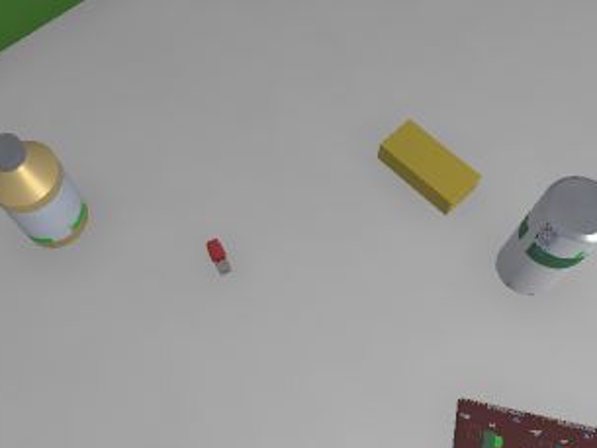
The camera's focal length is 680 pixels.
Input: Which of the can at (x=556, y=233) and the spot at pixel (x=302, y=315) is the camera farther from?
Output: The spot at pixel (x=302, y=315)
Input: Which is closer: the spot at pixel (x=0, y=145), the spot at pixel (x=155, y=202)?
Output: The spot at pixel (x=0, y=145)
Input: Is the camera more than 90 cm away from the spot at pixel (x=529, y=274)? (yes/no)
Output: No
Input: The can at (x=556, y=233) is how far from the spot at pixel (x=556, y=300)? Measure in centimeters.
Output: 13.4 cm
Input: From where this photo was taken, how far away is the spot at pixel (x=492, y=321)? Measure in centimeters.
Output: 63.2 cm
Input: What's the camera depth reading for the spot at pixel (x=20, y=445)? Measure in centimeters.
Output: 57.8 cm
